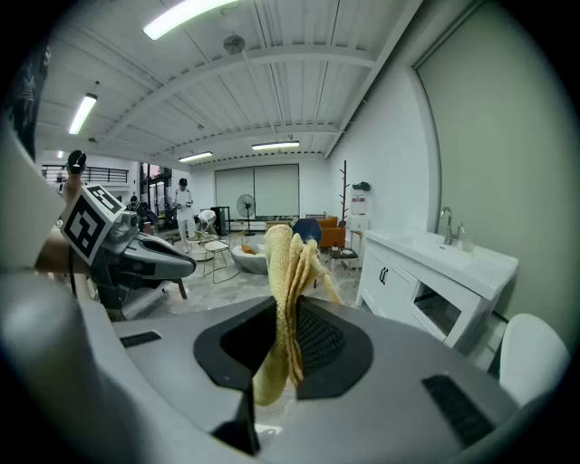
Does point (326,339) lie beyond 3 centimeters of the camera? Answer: yes
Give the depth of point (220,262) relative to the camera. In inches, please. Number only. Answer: 94.8
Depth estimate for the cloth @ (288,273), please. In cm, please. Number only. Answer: 9.7
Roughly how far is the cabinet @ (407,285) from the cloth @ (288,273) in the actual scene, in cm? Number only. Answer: 91.9
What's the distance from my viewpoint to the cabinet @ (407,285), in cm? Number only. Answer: 62.8
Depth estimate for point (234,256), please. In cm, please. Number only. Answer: 201.6
